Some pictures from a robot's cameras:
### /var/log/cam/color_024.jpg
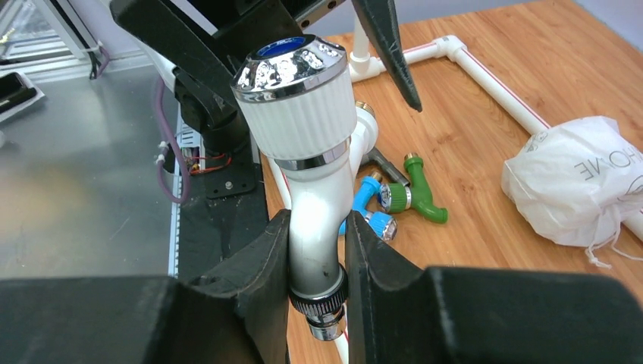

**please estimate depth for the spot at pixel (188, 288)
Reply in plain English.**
It's roughly 0.040 m from the lens.

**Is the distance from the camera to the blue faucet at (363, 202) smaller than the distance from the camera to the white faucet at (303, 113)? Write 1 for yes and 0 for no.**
0

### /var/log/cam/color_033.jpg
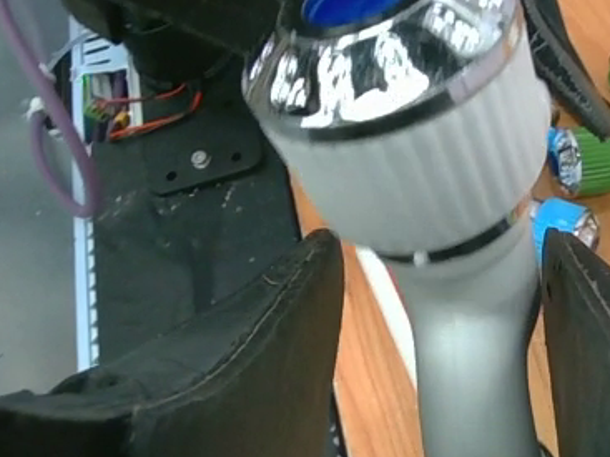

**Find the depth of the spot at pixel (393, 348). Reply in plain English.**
0.379 m or so.

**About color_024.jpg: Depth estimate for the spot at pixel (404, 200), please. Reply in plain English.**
0.408 m.

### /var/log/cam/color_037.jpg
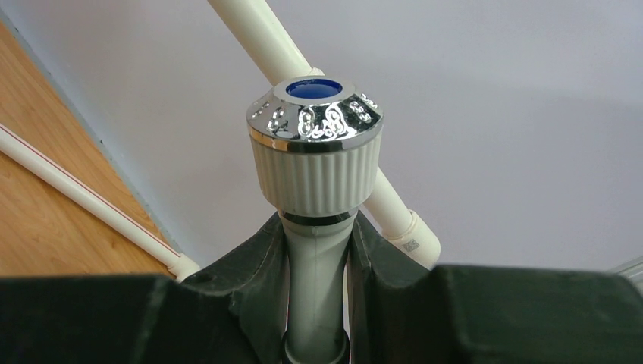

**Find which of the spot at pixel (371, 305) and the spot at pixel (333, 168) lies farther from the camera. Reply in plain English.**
The spot at pixel (333, 168), it's more distant.

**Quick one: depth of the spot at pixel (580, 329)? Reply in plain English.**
It's about 0.031 m away.

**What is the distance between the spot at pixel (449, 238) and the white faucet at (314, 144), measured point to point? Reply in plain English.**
The distance is about 0.489 m.

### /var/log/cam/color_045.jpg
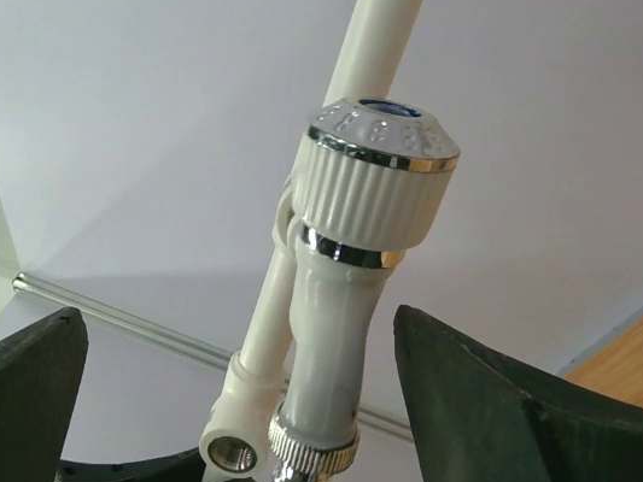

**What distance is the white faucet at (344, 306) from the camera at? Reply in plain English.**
I'd estimate 0.140 m.

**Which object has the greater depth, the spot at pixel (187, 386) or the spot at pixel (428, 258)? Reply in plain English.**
That would be the spot at pixel (187, 386).

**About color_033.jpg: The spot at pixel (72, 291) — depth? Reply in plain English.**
Around 0.442 m.

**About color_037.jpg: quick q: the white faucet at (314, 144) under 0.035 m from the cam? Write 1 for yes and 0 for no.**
0

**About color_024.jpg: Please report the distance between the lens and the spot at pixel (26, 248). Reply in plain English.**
It's 0.431 m away.

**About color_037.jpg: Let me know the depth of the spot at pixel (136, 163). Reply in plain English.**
Roughly 0.571 m.

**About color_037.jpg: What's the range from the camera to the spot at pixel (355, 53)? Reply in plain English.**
The depth is 0.476 m.

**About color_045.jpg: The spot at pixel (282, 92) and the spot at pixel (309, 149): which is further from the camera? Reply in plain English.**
The spot at pixel (282, 92) is further.

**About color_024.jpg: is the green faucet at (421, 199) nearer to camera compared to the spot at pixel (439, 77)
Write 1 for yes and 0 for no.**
1

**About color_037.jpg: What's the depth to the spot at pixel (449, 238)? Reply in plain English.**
About 0.516 m from the camera.

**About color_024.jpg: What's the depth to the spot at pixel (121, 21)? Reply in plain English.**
It's roughly 0.136 m from the lens.

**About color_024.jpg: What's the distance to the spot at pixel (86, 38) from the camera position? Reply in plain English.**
Its depth is about 0.628 m.

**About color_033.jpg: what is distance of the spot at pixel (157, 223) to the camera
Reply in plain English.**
Close to 0.441 m.

